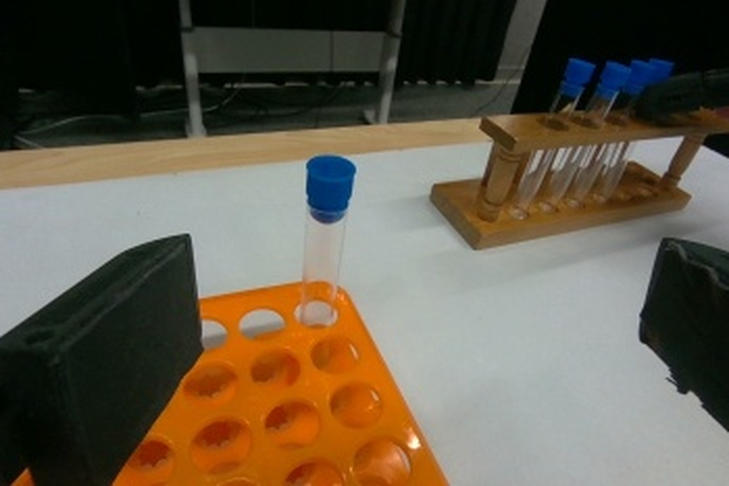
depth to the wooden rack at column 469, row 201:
34cm.
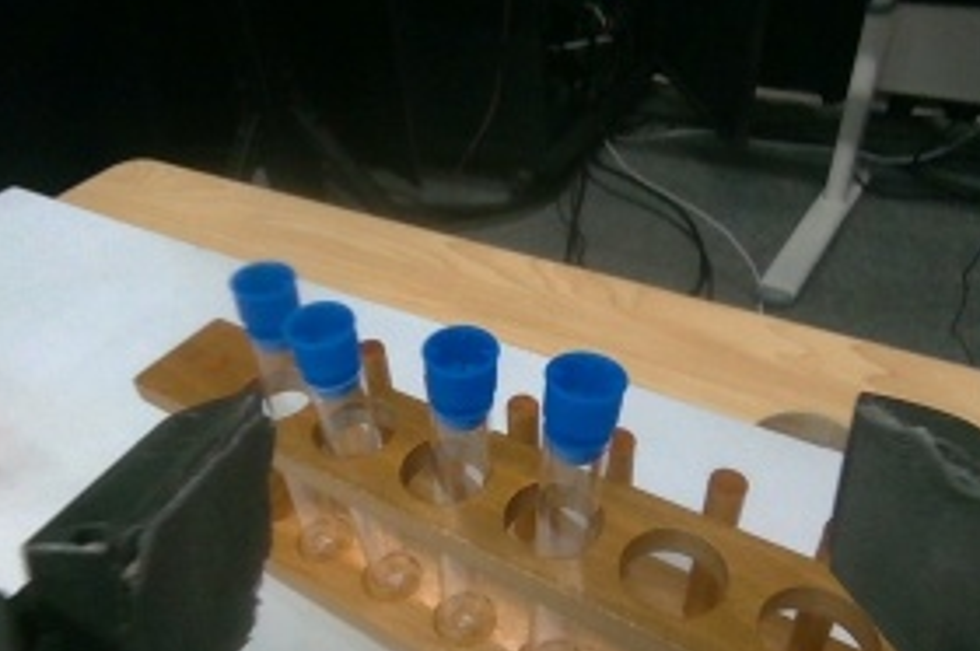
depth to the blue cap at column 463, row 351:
16cm.
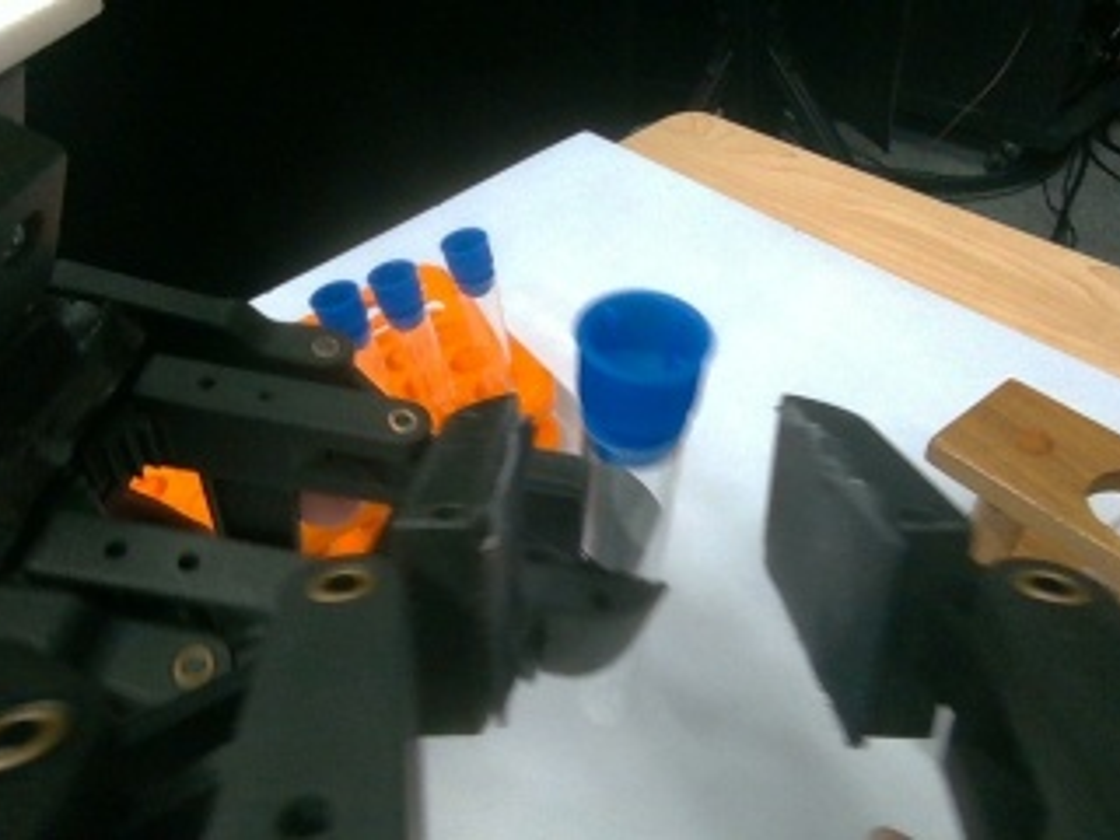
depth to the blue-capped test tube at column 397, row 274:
25cm.
